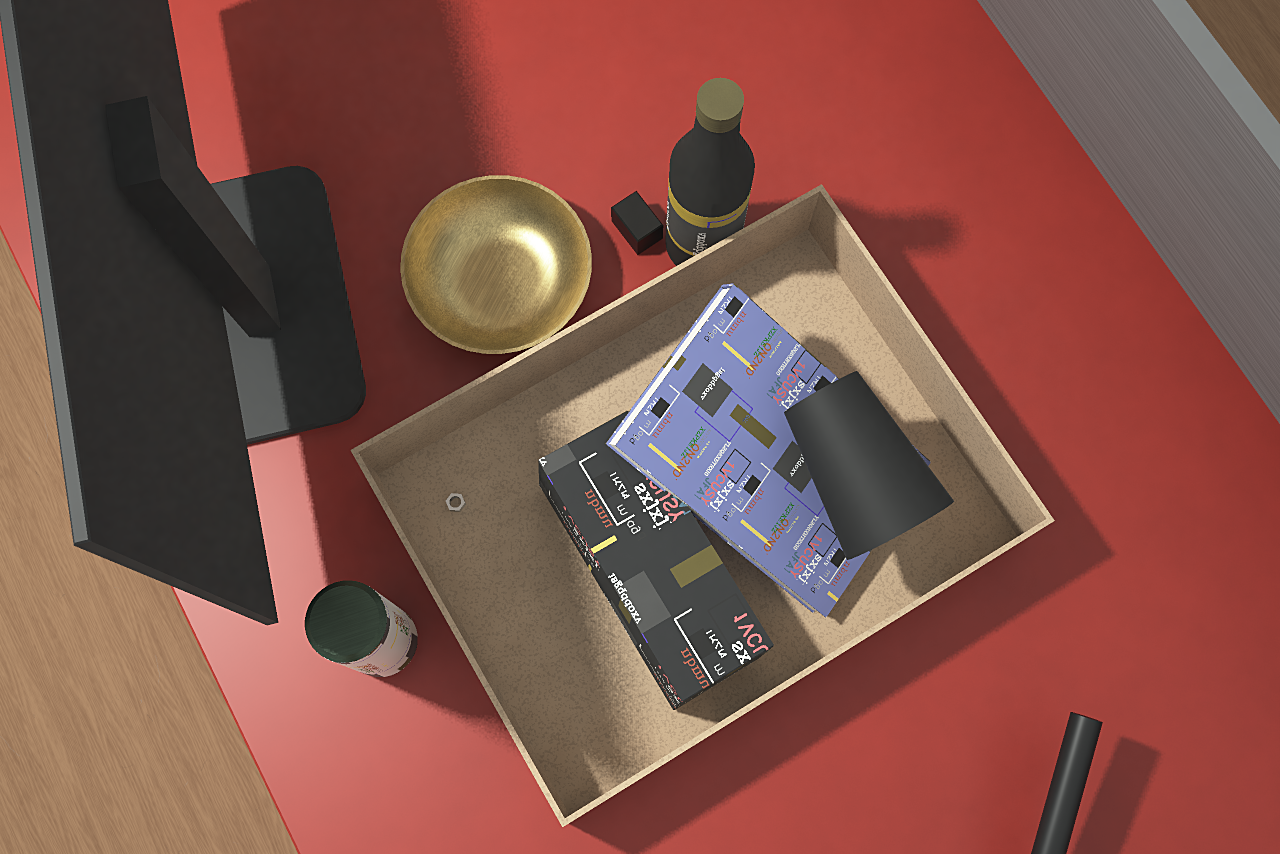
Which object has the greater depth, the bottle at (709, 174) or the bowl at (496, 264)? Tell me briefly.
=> The bowl.
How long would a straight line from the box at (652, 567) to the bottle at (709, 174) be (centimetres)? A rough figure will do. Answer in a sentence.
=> The distance is about 27 cm.
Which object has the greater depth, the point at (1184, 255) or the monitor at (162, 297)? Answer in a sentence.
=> That would be the point at (1184, 255).
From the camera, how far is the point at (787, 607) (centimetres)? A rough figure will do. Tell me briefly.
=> 98 cm.
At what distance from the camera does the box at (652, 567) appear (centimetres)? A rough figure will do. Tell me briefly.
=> Roughly 92 cm from the viewpoint.
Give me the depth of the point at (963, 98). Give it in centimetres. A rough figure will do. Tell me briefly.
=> About 110 cm from the camera.
